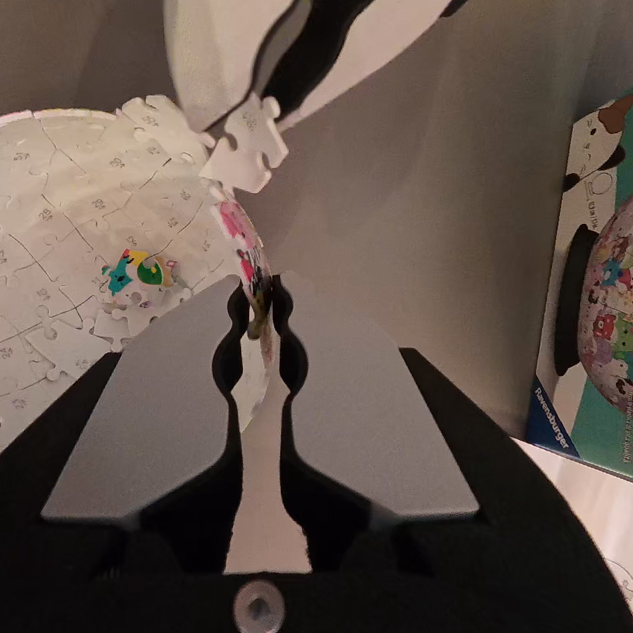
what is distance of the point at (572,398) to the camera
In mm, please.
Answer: 238 mm
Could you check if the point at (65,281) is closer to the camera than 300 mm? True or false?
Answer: true
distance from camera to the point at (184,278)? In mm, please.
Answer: 208 mm
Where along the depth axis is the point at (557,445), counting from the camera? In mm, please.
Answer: 241 mm
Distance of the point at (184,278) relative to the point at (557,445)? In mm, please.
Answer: 206 mm
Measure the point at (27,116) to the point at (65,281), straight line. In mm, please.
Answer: 83 mm
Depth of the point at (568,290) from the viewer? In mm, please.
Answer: 256 mm
